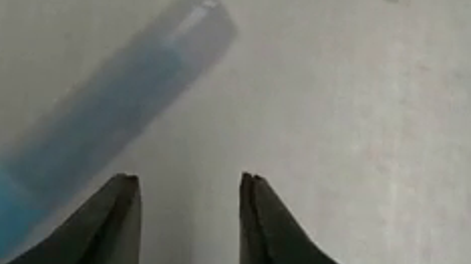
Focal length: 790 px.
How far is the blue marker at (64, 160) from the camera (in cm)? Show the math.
True span ≈ 2.3 cm
Edge pixels: (35, 126), (85, 185)
Span in the image = sqrt((85 - 35)^2 + (185 - 126)^2) = 77 px
Depth = focal length * true span / span in the image = 790 * 2.3 / 77 = 23.6 cm
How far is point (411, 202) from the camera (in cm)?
22.5
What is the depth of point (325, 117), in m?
0.23
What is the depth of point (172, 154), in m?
0.23
